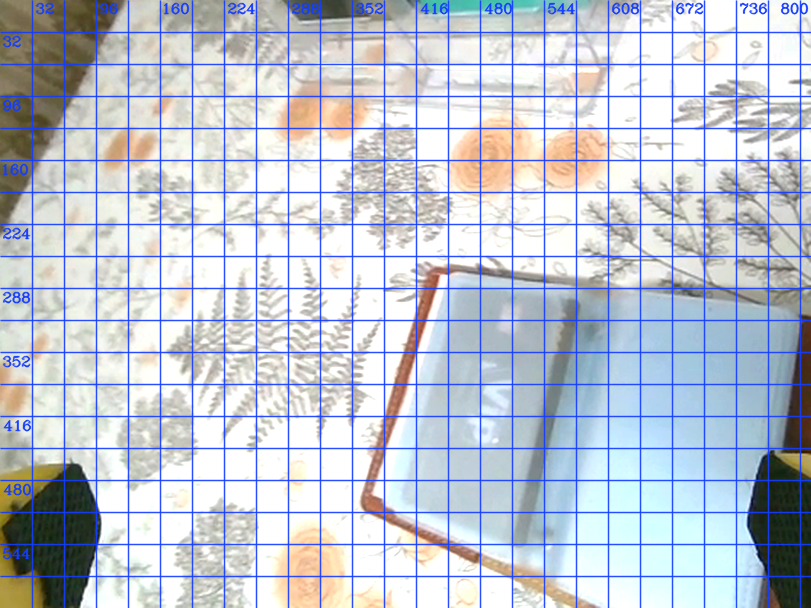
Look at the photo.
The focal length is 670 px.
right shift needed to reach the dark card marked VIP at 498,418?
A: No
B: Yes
B

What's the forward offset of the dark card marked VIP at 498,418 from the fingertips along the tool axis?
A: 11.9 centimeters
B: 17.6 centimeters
A

